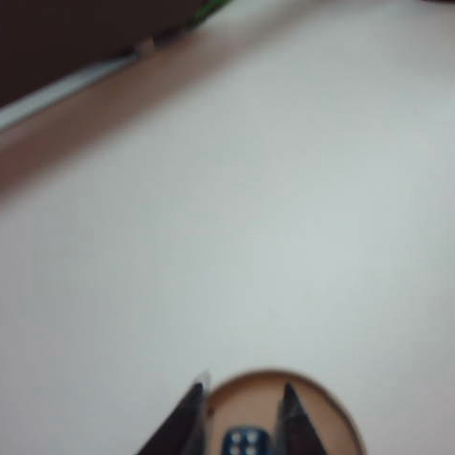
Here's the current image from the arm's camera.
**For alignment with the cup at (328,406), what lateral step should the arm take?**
2.1 centimeters right

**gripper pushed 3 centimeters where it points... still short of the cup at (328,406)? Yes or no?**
no

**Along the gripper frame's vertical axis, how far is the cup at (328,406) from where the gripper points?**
2.1 centimeters down

